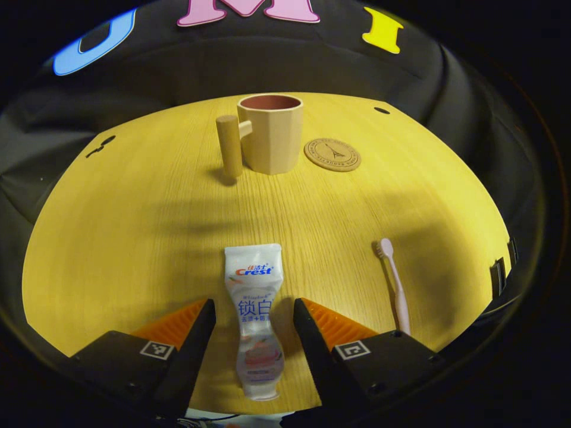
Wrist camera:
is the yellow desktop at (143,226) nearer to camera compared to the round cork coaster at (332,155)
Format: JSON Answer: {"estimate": true}
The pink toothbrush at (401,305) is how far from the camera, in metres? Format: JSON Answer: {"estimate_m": 0.145}
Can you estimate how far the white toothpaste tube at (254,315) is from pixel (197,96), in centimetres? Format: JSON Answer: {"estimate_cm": 62.6}
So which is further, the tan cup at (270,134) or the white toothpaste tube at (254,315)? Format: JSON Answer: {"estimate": "tan cup"}
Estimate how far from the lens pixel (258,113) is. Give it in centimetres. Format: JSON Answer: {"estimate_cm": 18.0}
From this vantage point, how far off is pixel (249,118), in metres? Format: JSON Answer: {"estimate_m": 0.187}
